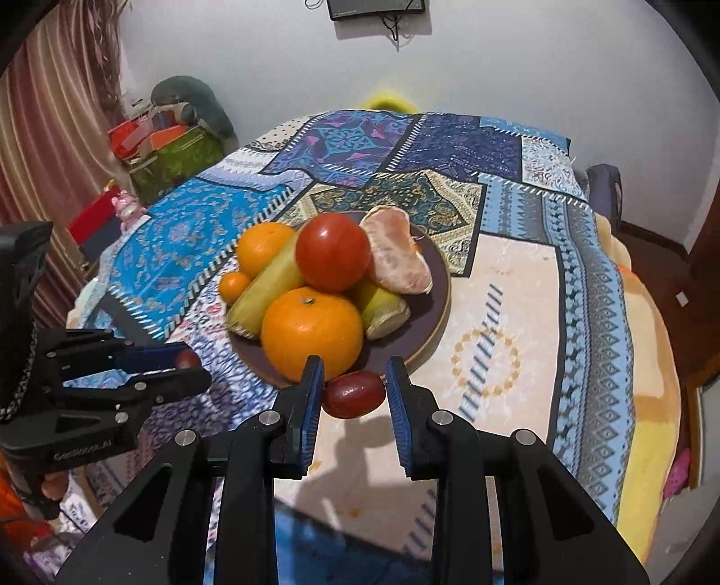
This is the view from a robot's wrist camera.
camera to point (368, 242) distance pls
1: 6.7 in
2: 12.5 in
3: 3.5 in
4: 23.4 in
=> 1
Which is closer: point (430, 165), point (349, 528)?
1: point (349, 528)
2: point (430, 165)
=> 1
Tell me the distance between point (466, 387) and point (430, 165).
1: 12.1 in
2: 40.4 in
3: 73.8 in
4: 22.1 in
=> 1
How far away does point (270, 171) sit from the point where this was shot?
1: 16.5 in
2: 35.5 in
=> 1
Point (349, 528) and point (527, 128): distance?
1: 24.2 in
2: 48.9 in
=> 1
Let me know the depth of point (466, 387).
1: 3.5 in
2: 6.9 in
=> 2
What's the camera's distance to point (527, 128)?
1: 14.7 in
2: 10.4 in
=> 1
Where along the depth axis is point (408, 362), counting from the camera?
1: 6.8 in
2: 4.4 in
3: 10.7 in
4: 16.7 in
=> 1
